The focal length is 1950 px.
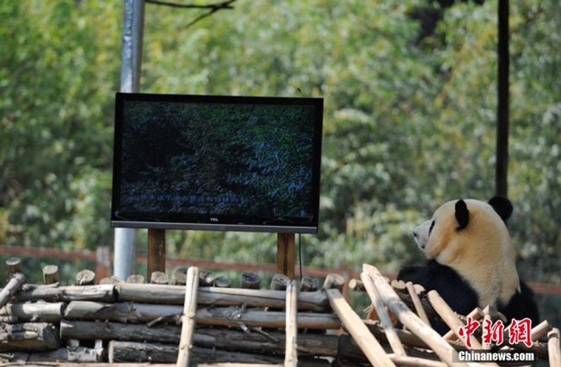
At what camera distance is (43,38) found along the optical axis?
25781mm

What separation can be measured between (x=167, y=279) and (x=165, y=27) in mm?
18361

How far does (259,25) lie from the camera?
27125mm

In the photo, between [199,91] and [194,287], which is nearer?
[194,287]

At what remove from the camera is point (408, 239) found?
2661 centimetres

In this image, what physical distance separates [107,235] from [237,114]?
15.3 metres

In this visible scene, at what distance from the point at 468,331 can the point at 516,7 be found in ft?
54.2

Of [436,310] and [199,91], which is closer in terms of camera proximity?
[436,310]

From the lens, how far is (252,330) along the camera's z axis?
34.1 ft

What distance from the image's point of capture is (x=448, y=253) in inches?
470

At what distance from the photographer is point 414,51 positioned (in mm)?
28609

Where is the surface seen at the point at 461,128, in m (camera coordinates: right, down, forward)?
(2.52, -0.76, 27.20)

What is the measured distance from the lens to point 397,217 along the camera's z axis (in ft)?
85.2

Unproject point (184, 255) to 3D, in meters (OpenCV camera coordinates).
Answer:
(-1.30, 0.97, 26.39)

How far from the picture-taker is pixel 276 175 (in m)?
11.5

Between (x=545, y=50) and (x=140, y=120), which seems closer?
(x=140, y=120)

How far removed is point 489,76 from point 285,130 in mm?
15412

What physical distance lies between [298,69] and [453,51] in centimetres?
287

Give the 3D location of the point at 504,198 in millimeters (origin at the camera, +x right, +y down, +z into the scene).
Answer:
(1440, 94, 12523)

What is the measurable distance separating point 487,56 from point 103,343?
674 inches

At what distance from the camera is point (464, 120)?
2716 cm
